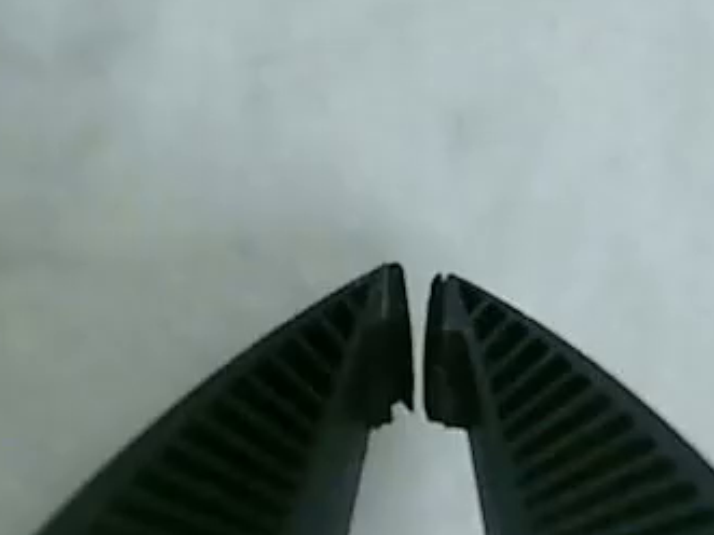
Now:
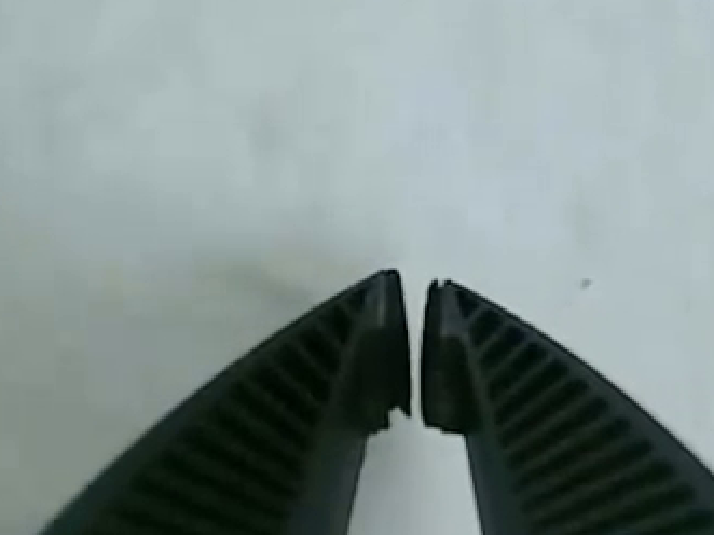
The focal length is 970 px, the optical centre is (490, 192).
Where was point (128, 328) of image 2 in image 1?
[285, 292]
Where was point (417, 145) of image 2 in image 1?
[594, 159]
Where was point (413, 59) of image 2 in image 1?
[605, 72]
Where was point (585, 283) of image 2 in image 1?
out of view
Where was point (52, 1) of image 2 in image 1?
out of view
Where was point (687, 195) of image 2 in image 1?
out of view
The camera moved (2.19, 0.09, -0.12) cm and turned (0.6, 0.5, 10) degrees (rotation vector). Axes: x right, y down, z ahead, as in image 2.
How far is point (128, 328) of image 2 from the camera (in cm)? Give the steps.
Same point in image 1: (285, 292)
Lens distortion: small
With the camera's turn undone = (285, 292) rotated by (-0.6, -0.5, -10) degrees = (297, 337)
Parallax in x = 297 - 128 = 169 px
Pixels from centre = 297 - 490 = -193 px
Depth = (focal length × move right - pixels from centre × move ahead) / parallax = (970 × 2.19 - (-193) × (-0.12)) / 169 = (2124.3 - 23.16) / 169 = 2101.14 / 169 = 12.4 cm
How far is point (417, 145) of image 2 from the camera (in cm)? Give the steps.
Same point in image 1: (594, 159)
Lens distortion: small
With the camera's turn undone = (594, 159) rotated by (-0.6, -0.5, -10) degrees = (579, 152)
Parallax in x = 579 - 417 = 162 px
Pixels from centre = 579 - 490 = 89 px
Depth = (focal length × move right - pixels from centre × move ahead) / parallax = (970 × 2.19 - 89 × (-0.12)) / 162 = (2124.3 - (-10.68)) / 162 = 2134.98 / 162 = 13.2 cm
